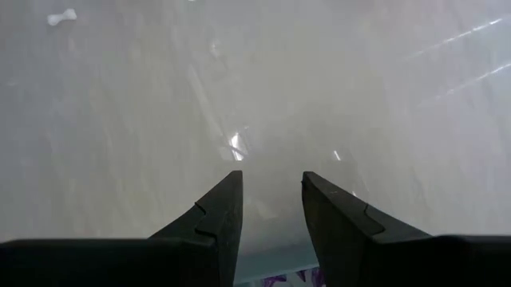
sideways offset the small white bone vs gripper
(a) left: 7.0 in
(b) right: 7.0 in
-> (a)
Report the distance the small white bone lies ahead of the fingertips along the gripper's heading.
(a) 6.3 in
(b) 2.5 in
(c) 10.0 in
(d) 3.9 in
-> (a)
